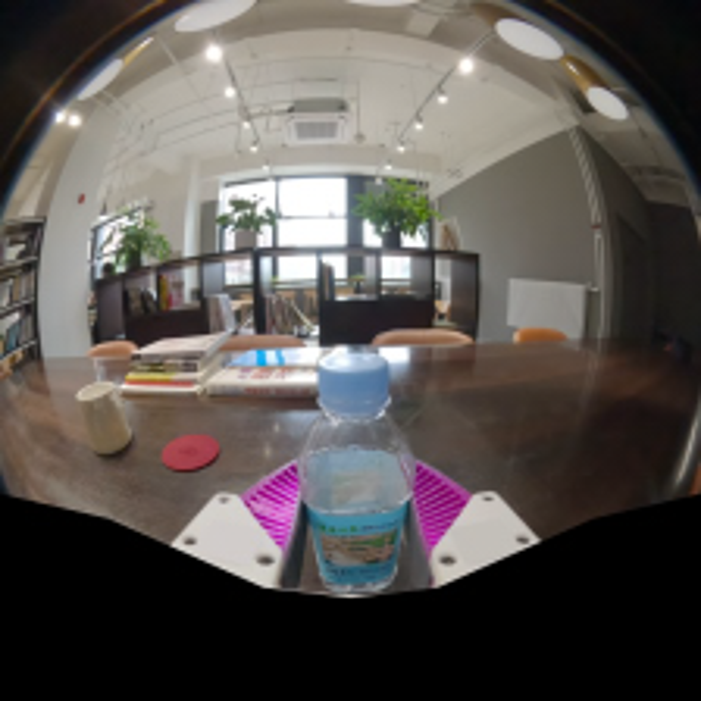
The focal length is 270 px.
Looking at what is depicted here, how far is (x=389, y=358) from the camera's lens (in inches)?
29.77

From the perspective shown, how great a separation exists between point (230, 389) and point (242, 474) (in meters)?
0.251

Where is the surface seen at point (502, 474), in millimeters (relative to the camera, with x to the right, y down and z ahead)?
(177, 146, 260)

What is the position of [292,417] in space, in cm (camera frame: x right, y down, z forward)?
(-9.4, 10.9, 42.3)

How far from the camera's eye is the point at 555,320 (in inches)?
103.20

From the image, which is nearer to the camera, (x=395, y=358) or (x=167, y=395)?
(x=167, y=395)

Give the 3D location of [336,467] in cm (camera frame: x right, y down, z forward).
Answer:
(-0.6, 4.6, 10.0)

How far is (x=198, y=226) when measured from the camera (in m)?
5.025

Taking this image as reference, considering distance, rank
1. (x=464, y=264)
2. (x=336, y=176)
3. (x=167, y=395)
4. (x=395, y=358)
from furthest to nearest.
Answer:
(x=336, y=176) > (x=464, y=264) > (x=395, y=358) > (x=167, y=395)

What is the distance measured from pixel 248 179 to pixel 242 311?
3.348m

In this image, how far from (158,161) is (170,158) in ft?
1.085

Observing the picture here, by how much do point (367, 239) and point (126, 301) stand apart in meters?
5.330

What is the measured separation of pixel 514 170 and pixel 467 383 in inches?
163.35

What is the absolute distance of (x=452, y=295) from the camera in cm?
213.4

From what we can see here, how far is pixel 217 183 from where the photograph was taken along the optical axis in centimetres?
488.4

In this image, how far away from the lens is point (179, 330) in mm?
1554

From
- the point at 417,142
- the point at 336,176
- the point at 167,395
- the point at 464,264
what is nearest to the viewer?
the point at 167,395

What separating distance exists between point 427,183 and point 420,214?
17.015ft

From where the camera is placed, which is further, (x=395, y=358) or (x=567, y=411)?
(x=395, y=358)

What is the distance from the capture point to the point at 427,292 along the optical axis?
1.843 metres

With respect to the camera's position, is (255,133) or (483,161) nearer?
(255,133)

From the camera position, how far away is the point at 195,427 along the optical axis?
0.373 m

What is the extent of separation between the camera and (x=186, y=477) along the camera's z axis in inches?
10.02
